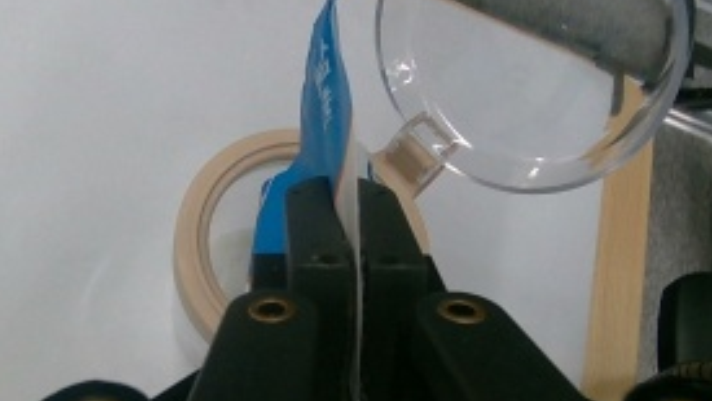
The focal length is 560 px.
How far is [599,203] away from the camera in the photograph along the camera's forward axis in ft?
1.12

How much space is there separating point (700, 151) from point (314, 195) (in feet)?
4.92

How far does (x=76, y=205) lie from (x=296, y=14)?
165 mm

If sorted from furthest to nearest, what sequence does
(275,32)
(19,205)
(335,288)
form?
(275,32) → (19,205) → (335,288)

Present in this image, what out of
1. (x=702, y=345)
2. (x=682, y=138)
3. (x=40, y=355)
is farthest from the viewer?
(x=682, y=138)

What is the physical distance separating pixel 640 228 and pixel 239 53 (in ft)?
0.84

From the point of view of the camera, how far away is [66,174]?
0.25 metres

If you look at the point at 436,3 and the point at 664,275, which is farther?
the point at 664,275

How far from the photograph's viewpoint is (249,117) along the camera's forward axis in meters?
0.29

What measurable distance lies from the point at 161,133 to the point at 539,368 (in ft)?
0.80

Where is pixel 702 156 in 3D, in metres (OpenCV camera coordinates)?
(0.788, -0.097, 1.380)

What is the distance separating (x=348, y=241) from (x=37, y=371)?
18.6 cm

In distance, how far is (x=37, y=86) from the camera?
0.26 m

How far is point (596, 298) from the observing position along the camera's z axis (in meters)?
0.31

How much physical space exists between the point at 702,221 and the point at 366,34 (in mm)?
1229

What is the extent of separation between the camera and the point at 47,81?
0.869 feet

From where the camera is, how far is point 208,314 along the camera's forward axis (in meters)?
0.15

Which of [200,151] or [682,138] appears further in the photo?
[682,138]

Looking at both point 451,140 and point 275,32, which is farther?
point 275,32

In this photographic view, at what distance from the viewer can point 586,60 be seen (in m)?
0.15

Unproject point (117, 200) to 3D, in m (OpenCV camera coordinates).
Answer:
(-0.111, 0.000, 0.252)

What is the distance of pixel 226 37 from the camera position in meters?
0.31

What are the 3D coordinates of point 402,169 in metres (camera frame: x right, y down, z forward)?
(0.015, -0.010, 0.193)
